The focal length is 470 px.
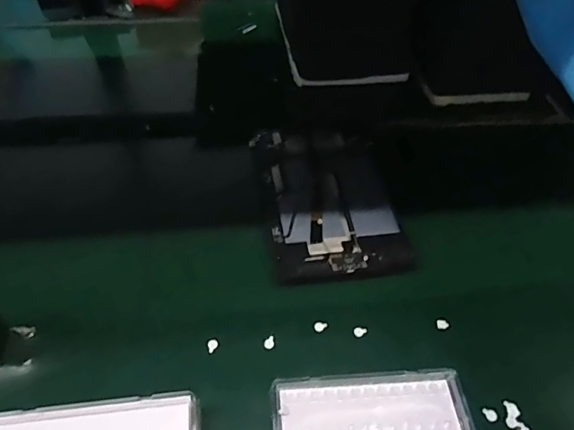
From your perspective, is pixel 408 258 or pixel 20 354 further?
pixel 408 258

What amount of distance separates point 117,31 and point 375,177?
0.653 m

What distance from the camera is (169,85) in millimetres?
1026

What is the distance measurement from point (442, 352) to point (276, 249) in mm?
197

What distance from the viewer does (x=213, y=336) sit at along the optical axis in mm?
455

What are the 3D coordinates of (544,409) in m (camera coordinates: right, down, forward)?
(0.231, 0.174, 0.416)

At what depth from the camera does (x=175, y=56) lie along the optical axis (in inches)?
39.41

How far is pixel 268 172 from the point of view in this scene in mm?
588

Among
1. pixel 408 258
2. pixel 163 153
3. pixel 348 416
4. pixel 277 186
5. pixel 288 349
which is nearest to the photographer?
pixel 348 416

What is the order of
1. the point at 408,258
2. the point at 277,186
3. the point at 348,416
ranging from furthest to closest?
the point at 277,186
the point at 408,258
the point at 348,416

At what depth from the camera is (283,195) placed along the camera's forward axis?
0.565 metres

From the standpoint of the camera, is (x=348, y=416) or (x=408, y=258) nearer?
(x=348, y=416)

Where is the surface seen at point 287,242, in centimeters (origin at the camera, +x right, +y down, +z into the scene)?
(0.0, 3.0, 51.6)

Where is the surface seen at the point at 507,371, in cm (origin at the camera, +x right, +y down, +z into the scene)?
(20.5, 14.6, 43.5)

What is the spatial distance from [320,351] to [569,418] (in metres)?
0.228

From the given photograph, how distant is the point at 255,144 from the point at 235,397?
33.5 cm

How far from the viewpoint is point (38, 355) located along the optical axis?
1.441ft

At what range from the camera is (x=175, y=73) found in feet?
3.338

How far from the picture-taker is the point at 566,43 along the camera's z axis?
1.216 ft

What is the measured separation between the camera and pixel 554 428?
408mm

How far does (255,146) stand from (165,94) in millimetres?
490

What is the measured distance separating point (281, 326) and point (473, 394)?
0.612 feet

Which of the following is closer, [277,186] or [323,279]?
[323,279]
